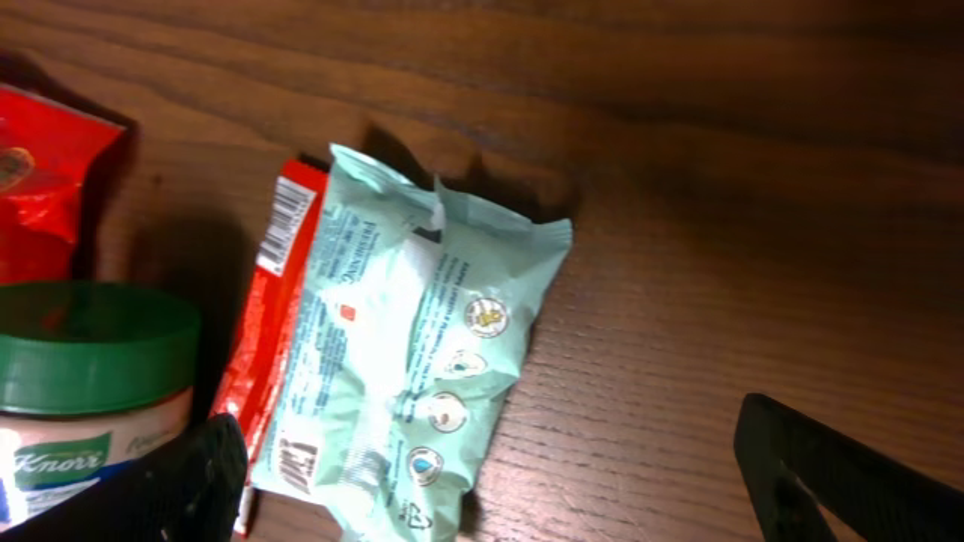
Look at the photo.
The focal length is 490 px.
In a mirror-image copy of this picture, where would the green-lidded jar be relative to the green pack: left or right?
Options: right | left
right
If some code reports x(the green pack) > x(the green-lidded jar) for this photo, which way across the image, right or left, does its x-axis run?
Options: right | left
right
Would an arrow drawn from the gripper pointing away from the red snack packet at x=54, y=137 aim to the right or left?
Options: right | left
right
